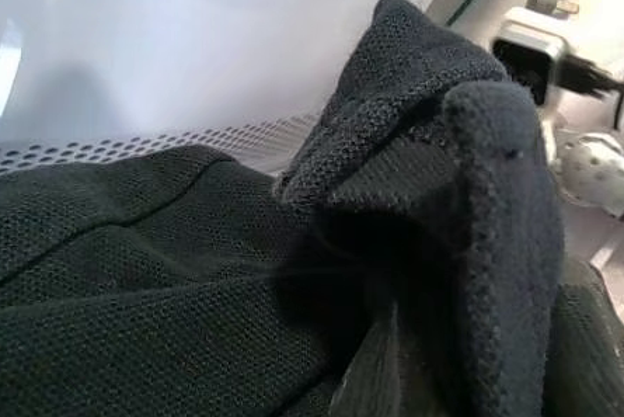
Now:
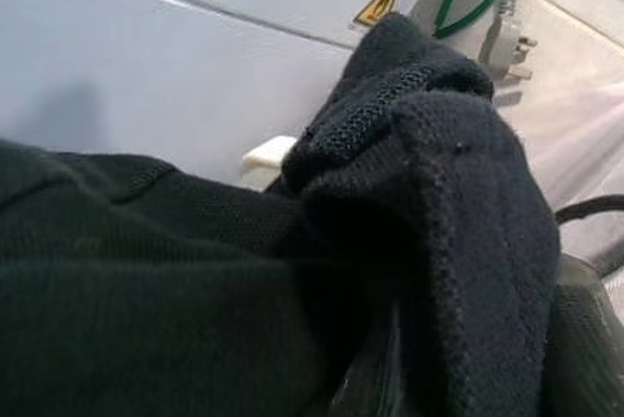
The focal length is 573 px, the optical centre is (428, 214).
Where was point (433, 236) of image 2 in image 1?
on the gripper
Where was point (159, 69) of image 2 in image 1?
[255, 2]
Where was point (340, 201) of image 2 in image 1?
on the gripper
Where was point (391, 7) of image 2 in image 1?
out of view
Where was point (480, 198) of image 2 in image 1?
on the gripper
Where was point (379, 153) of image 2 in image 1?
on the gripper
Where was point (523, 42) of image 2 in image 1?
out of view
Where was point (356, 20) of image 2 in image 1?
out of view
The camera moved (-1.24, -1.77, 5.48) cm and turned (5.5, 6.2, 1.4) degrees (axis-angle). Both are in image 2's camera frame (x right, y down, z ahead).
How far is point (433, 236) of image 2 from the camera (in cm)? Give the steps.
In image 1: it moves with the camera, so can't triangulate
Depth by eye ≈ 6.0 cm
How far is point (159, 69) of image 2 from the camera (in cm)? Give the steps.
In image 1: (255, 2)
Lens distortion: small
Without the rotation = (255, 2) rotated by (-5.5, -6.2, -1.4) degrees = (187, 61)
Disparity in x = 187 - 159 = 28 px
Pixels from centre = 187 - 428 = -241 px
Depth = (focal length × move right - pixels from centre × move ahead) / disparity = (573 × (-1.24) - (-241) × 5.48) / 28 = (-710.52 - (-1320.68)) / 28 = 610.16 / 28 = 21.8 cm
